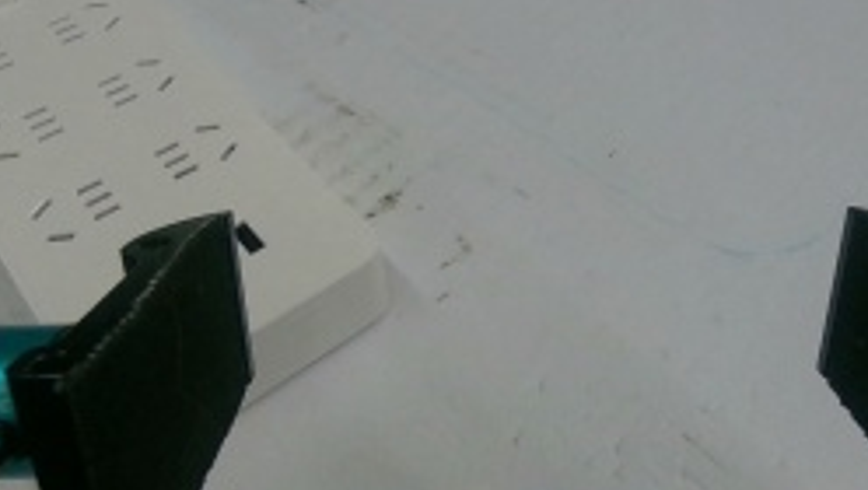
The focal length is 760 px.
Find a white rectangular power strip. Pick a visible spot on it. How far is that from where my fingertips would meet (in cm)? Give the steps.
Where the fingertips would meet: at (535, 341), depth ~ 11.2 cm
White rectangular power strip: at (103, 138), depth ~ 23.6 cm
Ahead = object depth - fingertip depth = 23.6 - 11.2 = 12.4 cm
Right of the fingertips ~ -12.4 cm
Down from the fingertips ~ -5.6 cm
Straight-line distance = sqrt(ahead**2 + right**2 + down**2) = sqrt(12.4**2 + (-12.4)**2 + (-5.6)**2) = 18.4 cm
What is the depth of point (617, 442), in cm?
21.0
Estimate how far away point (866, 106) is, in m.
0.29
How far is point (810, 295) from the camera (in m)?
0.24
